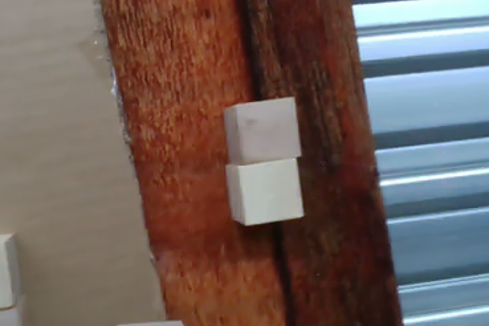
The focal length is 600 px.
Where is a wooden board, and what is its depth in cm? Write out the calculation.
Pixel: (187, 153)
Edges: (143, 210), (376, 172)
Size in the image = √((376 - 143)² + (210 - 172)²) = 236 px
Actual size ≈ 13.1 cm
Distance from the camera = focal length × actual size / size in the image = 600 × 13.1 / 236 = 33.3 cm
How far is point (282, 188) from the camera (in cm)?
29.5
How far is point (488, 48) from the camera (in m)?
0.335
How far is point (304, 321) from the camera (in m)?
0.333
